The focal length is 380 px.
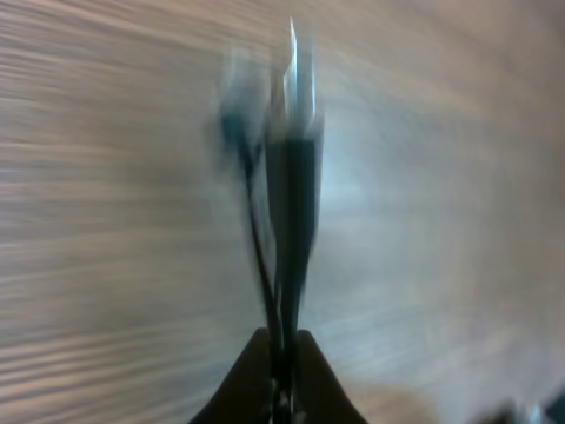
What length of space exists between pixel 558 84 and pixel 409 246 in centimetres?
27.7

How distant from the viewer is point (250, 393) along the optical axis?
0.062 metres

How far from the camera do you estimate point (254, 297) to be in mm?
206

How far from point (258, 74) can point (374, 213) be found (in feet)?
0.399

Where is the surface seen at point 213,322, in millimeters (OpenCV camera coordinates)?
(-35, 56, 192)

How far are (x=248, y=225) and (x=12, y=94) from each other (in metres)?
0.110

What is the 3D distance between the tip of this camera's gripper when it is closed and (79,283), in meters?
0.099

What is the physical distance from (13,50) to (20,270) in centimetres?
7.6

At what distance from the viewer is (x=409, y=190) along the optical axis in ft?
0.890

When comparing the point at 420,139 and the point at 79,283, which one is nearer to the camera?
the point at 79,283

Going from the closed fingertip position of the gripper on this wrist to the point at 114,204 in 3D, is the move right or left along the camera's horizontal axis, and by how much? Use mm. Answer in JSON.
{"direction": "left", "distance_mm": 68}

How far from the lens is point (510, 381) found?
0.475 metres

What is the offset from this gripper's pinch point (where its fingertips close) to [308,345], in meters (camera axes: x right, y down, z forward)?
(0.006, -0.006, -0.014)

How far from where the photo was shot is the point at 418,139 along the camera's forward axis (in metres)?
0.267

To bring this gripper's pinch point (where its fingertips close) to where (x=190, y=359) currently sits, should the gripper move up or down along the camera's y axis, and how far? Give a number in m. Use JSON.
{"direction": "down", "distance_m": 0.039}

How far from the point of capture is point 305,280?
0.225 meters

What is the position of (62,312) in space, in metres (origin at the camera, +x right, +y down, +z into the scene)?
(-0.087, 0.040, 0.150)

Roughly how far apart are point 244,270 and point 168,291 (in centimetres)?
4.0

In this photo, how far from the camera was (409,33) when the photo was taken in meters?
0.242

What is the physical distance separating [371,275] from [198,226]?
0.447 ft

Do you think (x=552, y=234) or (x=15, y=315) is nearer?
(x=15, y=315)

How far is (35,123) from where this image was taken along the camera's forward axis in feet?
0.438

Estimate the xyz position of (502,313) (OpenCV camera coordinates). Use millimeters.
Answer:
(242, 112, 416)

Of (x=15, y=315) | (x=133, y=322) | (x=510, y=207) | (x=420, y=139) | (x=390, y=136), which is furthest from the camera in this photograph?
(x=510, y=207)

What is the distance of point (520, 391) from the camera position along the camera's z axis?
50.9 centimetres

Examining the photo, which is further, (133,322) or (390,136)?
(390,136)

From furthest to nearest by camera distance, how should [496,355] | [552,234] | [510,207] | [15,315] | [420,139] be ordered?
[552,234] > [496,355] > [510,207] > [420,139] > [15,315]
